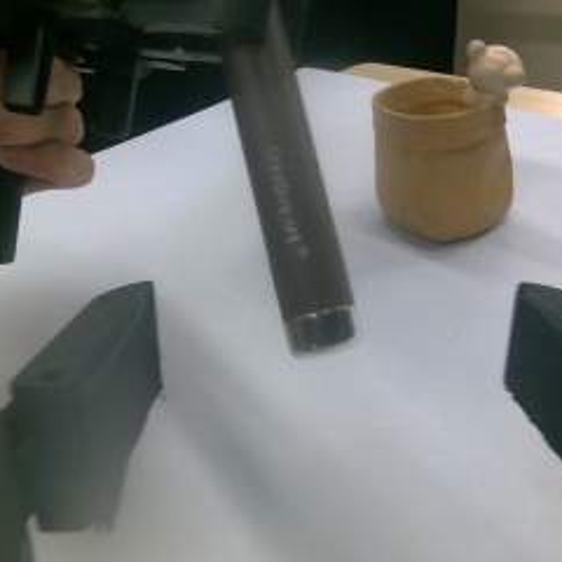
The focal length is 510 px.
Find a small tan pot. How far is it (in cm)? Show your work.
Location: (441, 160)
Opposite edges: (375, 161), (508, 156)
Span in the image = sqrt((508 - 375)**2 + (161 - 156)**2) = 133 px
Actual span ~ 7.6 cm
Distance = focal length * actual span / span in the image = 510 * 7.6 / 133 = 29.1 cm
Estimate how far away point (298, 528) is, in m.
0.19
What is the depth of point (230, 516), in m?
0.20
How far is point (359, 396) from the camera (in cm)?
23.2
